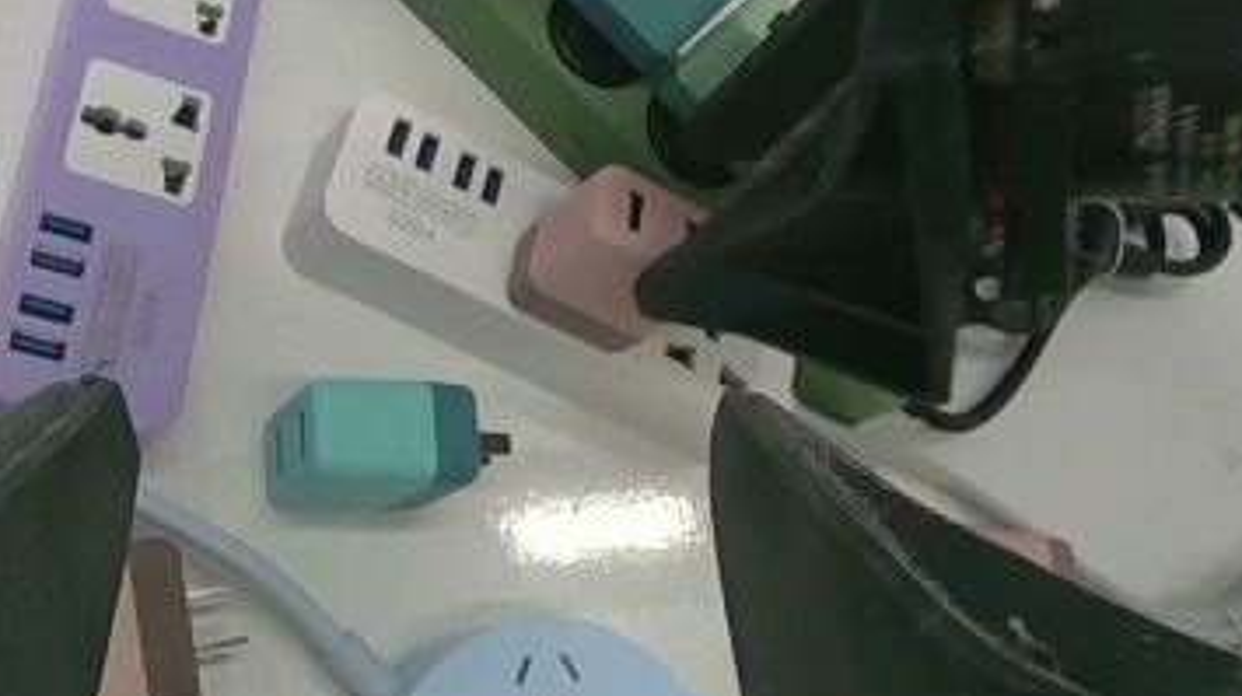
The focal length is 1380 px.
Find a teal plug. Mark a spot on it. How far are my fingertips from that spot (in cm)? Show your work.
Where the fingertips would meet: pixel (417, 407), depth ≈ 15.0 cm
Teal plug: pixel (355, 445), depth ≈ 33.5 cm
Forward = object depth − fingertip depth = 33.5 − 15.0 = 18.5 cm
Right of the fingertips ≈ -2.1 cm
Down from the fingertips ≈ 3.0 cm
Total distance = √(forward² + right² + down²) = √(18.5² + (-2.1)² + 3.0²) = 18.9 cm
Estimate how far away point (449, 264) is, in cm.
37.8
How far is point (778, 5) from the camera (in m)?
0.408
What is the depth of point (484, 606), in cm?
37.9
